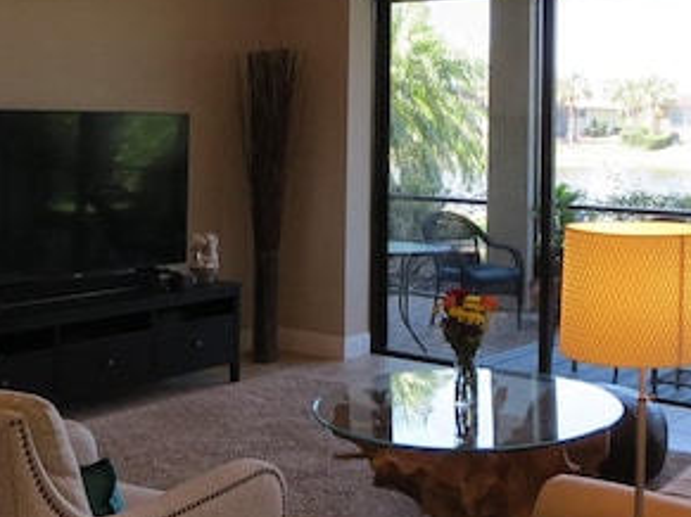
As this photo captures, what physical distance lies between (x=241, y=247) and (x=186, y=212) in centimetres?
83

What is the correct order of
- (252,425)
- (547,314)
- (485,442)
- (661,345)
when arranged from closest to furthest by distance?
(661,345), (485,442), (252,425), (547,314)

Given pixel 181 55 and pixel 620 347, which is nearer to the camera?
pixel 620 347

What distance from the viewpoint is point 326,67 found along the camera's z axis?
20.8 feet

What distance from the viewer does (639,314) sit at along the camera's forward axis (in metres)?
2.15

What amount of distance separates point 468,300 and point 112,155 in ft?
8.09

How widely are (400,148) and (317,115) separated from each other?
0.56 m

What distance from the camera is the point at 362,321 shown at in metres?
6.58

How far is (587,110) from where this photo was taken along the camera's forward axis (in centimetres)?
560

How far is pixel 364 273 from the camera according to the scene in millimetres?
6551

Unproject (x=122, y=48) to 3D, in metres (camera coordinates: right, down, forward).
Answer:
(-1.23, -1.16, 5.75)

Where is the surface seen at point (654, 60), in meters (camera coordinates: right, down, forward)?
(1.63, -1.04, 5.34)

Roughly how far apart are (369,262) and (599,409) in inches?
122

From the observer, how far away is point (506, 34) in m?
5.88

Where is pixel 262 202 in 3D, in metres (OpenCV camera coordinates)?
(-0.49, -0.34, 6.30)

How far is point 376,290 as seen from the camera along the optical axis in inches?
261

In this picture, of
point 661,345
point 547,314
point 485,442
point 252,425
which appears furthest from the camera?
point 547,314

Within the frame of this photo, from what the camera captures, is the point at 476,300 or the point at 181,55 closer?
the point at 476,300

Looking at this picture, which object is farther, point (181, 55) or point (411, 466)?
point (181, 55)

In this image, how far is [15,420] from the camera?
1978 mm

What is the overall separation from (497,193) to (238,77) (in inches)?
68.8

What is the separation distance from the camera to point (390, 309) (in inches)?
262

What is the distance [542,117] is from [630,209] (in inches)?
28.3
